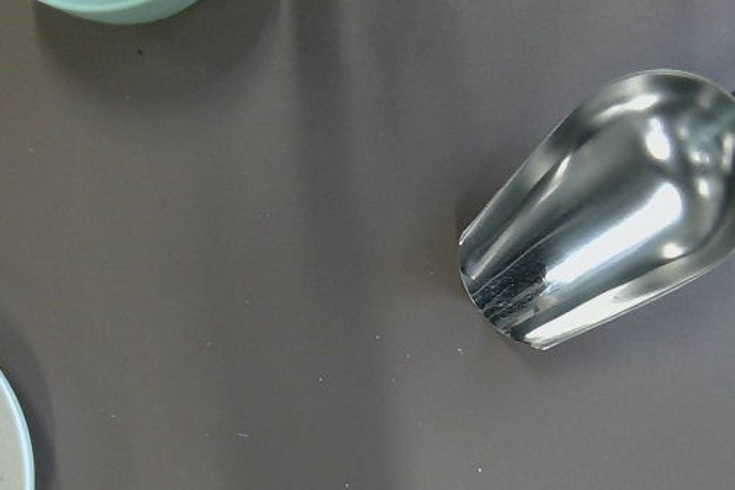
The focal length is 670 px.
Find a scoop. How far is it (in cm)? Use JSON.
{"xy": [614, 228], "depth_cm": 32.2}
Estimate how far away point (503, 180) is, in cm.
35.2
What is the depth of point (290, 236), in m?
0.359
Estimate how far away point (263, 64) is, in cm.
36.0
